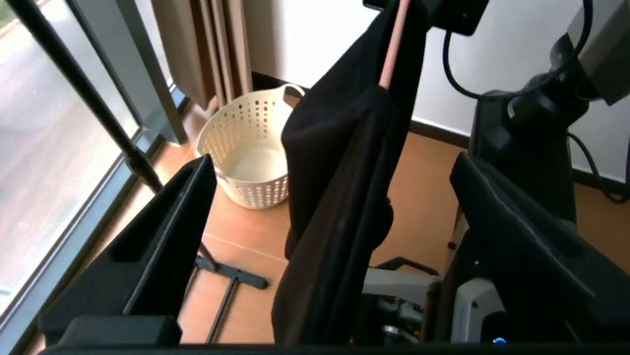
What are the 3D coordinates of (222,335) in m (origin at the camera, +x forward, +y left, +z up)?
(1.129, 0.310, -0.558)

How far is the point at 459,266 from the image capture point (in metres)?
0.436

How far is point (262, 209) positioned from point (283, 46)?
2.429ft

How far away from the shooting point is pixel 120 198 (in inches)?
52.37

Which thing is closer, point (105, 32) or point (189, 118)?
point (105, 32)

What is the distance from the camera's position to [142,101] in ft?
4.268

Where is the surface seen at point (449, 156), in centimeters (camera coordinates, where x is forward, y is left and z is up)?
(159.2, -69.3, 11.0)

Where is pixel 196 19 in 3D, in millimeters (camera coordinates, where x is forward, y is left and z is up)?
(1178, 422, 587)

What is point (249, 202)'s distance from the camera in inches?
50.85

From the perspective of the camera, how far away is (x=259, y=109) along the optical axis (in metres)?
1.323

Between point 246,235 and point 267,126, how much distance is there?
468 mm

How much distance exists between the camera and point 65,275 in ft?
3.767

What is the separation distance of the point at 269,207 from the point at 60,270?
0.786 metres

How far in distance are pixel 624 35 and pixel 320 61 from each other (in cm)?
123.6

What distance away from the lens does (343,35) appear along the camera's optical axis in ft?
4.323

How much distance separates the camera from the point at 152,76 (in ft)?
3.832

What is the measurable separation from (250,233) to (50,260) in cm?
72.5

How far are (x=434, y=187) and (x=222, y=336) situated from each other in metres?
1.097

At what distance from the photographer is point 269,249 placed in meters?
1.299
